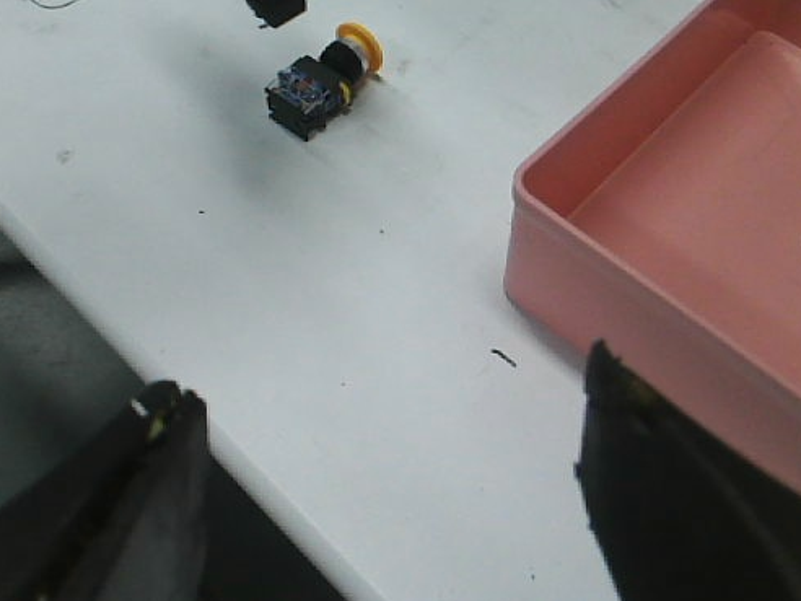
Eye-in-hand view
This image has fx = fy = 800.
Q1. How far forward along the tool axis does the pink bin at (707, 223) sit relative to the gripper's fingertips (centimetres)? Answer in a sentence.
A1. Moving straight along its axis, the tool tip reaches the level of the pink bin at (707, 223) after 34.7 centimetres.

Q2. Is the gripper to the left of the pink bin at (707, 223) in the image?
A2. yes

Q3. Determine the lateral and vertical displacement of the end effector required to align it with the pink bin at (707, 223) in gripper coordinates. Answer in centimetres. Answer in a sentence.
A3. The sideways and vertical offset from the gripper's axis to the pink bin at (707, 223) is 19.1 centimetres right and 10.1 centimetres down.

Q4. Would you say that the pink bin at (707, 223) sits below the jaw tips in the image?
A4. No.

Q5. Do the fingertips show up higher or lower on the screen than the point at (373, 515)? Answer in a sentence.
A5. The fingertips are higher in the picture.

